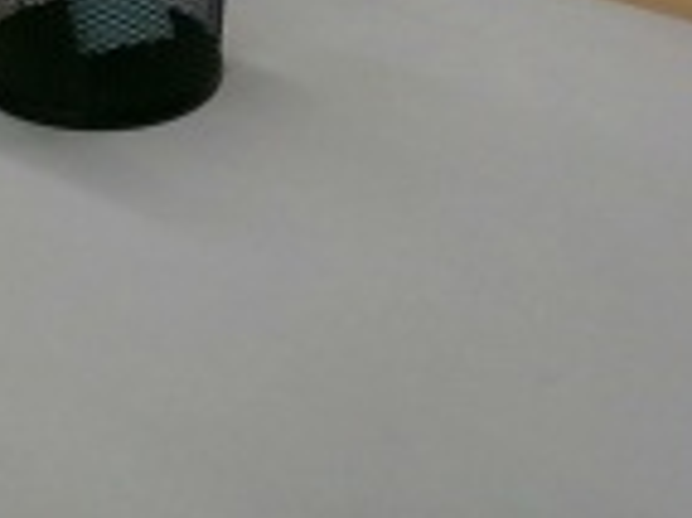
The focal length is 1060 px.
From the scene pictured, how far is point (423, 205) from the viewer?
296 mm

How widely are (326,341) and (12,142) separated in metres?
0.116

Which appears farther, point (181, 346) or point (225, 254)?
point (225, 254)

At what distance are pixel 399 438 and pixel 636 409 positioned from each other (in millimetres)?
54

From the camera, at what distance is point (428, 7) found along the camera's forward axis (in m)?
0.405

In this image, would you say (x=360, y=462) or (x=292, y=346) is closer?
(x=360, y=462)

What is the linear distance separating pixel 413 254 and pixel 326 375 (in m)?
0.053

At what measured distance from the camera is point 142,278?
0.837 feet

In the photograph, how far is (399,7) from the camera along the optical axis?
0.403 m

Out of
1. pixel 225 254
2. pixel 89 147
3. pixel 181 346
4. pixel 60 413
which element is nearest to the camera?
pixel 60 413

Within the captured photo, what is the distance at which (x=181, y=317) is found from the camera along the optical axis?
0.245 m

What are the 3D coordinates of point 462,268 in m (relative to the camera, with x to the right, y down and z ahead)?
(0.028, 0.002, 0.276)

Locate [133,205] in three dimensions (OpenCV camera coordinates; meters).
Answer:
(-0.057, -0.014, 0.278)

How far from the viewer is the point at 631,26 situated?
1.347ft

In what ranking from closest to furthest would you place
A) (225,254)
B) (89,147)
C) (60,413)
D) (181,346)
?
(60,413) → (181,346) → (225,254) → (89,147)

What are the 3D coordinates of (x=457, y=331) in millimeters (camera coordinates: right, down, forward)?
(25, 17, 256)

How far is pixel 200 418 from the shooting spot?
22.1 cm

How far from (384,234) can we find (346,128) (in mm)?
55

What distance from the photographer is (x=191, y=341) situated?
0.787 feet

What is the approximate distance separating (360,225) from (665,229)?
0.083 metres

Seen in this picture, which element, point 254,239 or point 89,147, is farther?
point 89,147

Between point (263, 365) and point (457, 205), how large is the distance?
0.286 feet

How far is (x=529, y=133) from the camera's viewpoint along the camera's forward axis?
33.7 centimetres
